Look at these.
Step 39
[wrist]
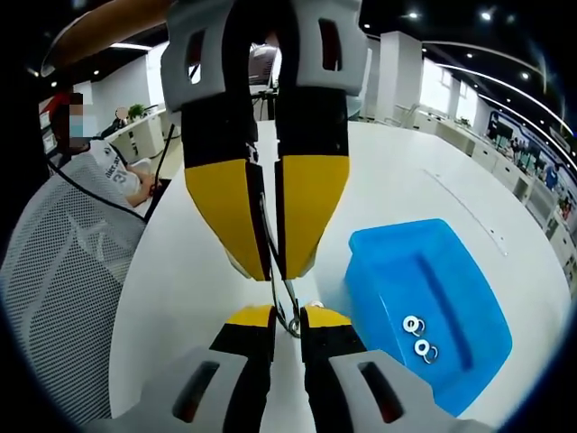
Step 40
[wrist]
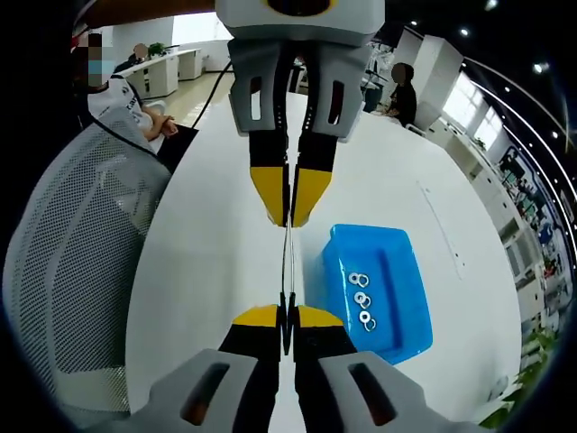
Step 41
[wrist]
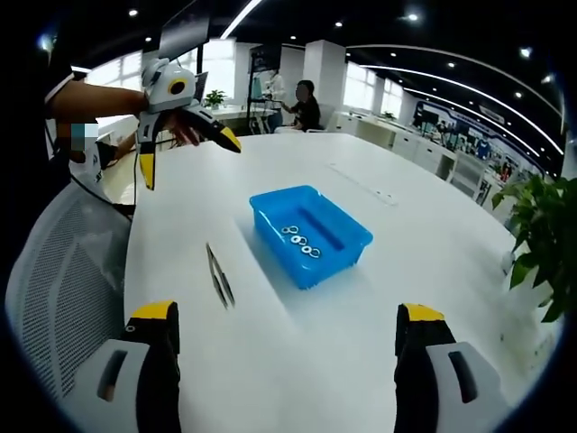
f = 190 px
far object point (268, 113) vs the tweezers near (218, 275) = point (268, 113)
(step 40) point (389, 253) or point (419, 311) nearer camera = point (419, 311)
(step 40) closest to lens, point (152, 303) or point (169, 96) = point (152, 303)
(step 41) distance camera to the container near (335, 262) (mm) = 225
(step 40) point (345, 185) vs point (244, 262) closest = point (244, 262)
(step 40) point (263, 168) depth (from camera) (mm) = 113
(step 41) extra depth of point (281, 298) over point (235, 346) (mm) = 57
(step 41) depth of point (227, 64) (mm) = 2861
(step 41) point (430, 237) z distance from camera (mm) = 345
